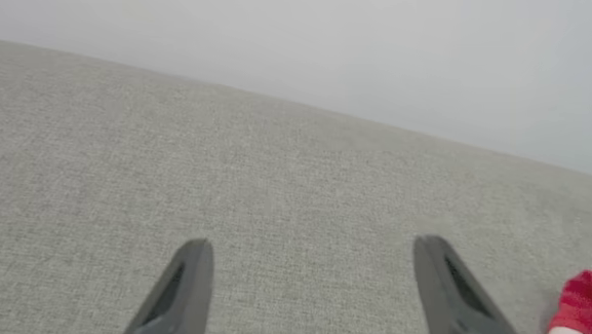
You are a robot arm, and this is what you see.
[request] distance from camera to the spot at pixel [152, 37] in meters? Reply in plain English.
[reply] It's roughly 0.581 meters from the lens.
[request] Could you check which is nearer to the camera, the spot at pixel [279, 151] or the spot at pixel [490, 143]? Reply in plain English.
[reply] Pretty sure it's the spot at pixel [279, 151].
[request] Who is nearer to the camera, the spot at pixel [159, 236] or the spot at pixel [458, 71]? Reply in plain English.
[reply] The closer one is the spot at pixel [159, 236].
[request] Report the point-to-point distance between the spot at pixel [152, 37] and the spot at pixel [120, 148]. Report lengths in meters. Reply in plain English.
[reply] Around 0.300 meters.
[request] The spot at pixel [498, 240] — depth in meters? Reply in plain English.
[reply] It's about 0.313 meters away.
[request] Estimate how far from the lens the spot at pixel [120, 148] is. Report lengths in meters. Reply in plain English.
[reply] Approximately 0.318 meters.
